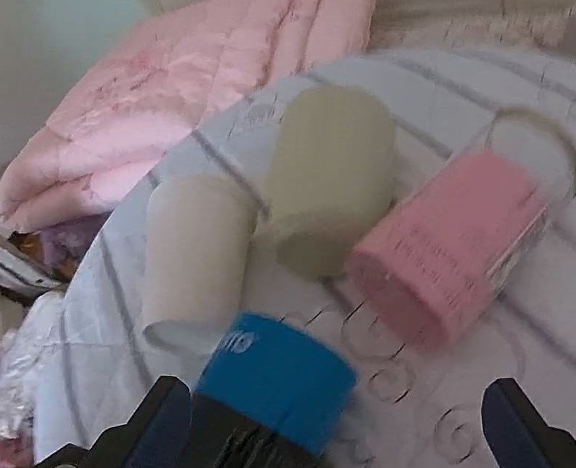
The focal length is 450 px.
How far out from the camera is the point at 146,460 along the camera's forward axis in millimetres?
85

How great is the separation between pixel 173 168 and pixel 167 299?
0.21 m

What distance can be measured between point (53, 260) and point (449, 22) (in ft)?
4.88

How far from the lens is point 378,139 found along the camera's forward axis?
26.2cm

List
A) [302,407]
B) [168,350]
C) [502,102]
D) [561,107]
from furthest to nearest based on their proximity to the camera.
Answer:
[502,102] > [561,107] > [168,350] > [302,407]

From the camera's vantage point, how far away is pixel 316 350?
6.96 inches

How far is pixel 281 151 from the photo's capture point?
27.2 cm

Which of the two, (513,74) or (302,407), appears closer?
(302,407)

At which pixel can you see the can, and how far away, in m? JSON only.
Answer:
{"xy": [255, 438], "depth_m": 0.157}

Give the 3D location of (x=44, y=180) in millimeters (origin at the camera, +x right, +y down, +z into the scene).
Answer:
(-625, -145, 1031)

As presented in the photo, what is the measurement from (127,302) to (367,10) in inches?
48.98

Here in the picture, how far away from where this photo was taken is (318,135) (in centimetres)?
25.9

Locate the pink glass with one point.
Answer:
(460, 241)

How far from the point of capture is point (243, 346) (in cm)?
17.8

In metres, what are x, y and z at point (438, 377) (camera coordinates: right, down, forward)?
(0.072, 0.069, 0.201)

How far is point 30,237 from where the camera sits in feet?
4.07

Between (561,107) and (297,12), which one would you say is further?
(297,12)

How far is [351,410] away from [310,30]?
1100mm

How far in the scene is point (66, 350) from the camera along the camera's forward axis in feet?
0.99
